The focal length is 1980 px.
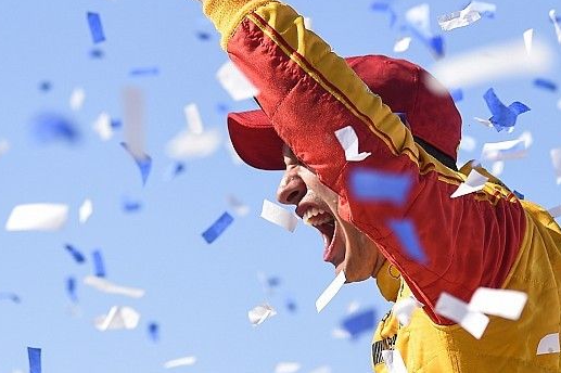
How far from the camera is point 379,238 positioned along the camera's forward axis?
4025mm

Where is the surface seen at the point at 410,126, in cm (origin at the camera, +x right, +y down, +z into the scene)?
(34, -16, 511)

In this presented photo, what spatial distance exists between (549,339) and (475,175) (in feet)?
1.41

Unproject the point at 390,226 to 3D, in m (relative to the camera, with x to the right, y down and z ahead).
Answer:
(0.22, 0.08, 3.95)

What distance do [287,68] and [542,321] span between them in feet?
3.38

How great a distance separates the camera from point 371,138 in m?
3.89

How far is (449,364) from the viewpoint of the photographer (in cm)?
459

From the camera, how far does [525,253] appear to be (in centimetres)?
450

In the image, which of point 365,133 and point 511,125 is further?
point 511,125

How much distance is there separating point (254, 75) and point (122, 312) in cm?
202

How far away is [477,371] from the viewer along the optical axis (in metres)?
4.56

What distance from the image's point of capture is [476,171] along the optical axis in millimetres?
4708

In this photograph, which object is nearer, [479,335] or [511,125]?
[479,335]

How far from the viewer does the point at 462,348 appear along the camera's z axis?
455cm

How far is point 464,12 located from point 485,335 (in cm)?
182

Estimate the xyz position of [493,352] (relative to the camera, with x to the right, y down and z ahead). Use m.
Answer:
(0.49, 0.38, 4.54)

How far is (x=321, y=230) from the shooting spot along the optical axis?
6298 mm

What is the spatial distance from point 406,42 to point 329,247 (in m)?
0.77

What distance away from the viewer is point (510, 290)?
14.5 feet

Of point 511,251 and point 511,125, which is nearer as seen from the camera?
point 511,251

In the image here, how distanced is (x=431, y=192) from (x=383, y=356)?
1.50m
